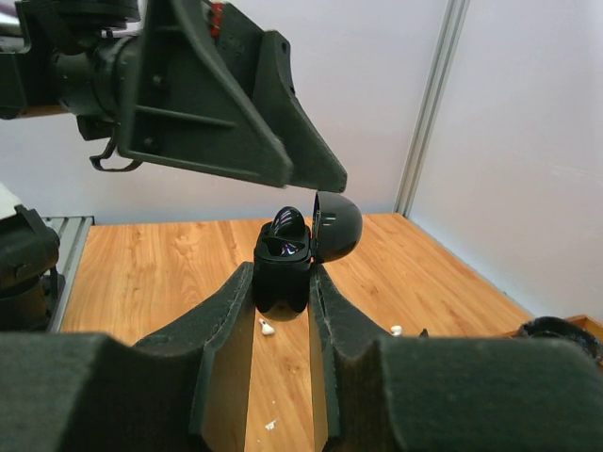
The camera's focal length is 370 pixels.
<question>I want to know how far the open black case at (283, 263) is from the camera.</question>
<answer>about 4.8 inches</answer>
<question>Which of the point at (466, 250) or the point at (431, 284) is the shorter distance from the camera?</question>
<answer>the point at (431, 284)</answer>
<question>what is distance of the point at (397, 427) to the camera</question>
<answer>about 1.2 inches</answer>
